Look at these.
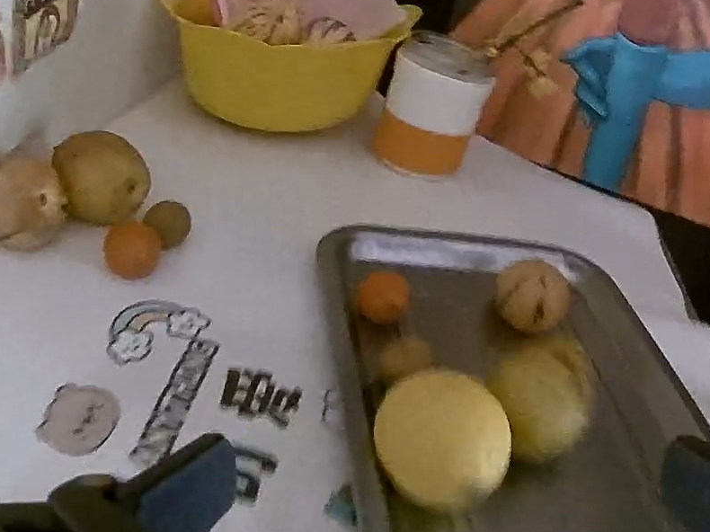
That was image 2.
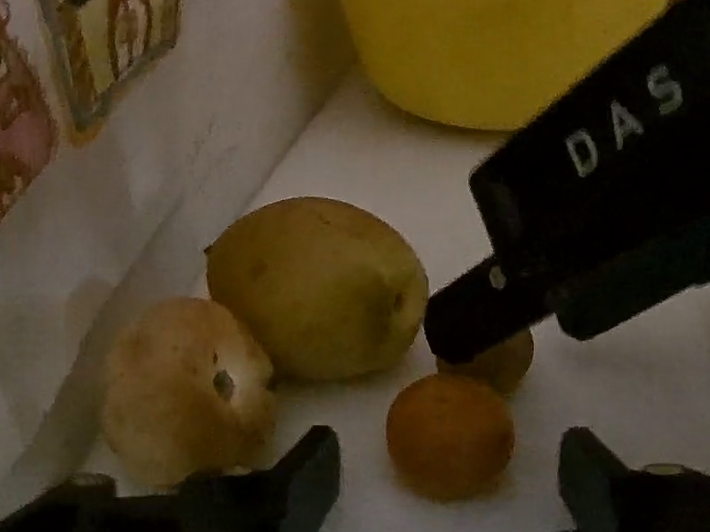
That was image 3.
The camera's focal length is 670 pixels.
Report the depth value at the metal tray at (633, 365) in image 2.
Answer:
40.2 cm
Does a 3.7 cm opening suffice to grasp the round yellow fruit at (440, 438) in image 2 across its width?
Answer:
No
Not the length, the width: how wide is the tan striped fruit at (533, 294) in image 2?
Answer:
4.7 cm
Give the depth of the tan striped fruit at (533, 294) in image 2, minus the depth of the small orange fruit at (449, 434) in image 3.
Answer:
23.2 cm
